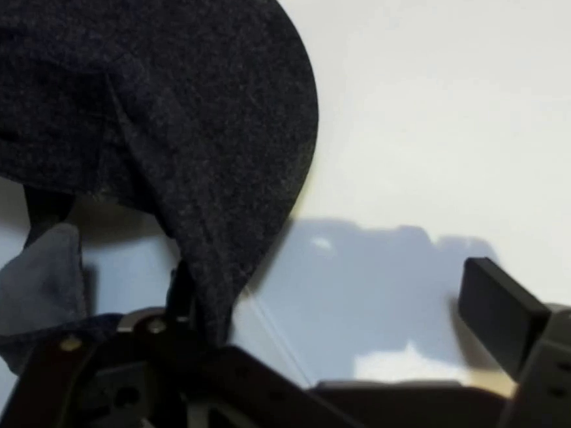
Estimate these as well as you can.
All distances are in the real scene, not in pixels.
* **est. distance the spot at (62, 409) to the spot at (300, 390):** 4 centimeters
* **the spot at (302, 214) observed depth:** 22 centimeters
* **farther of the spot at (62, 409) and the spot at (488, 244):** The spot at (488, 244)
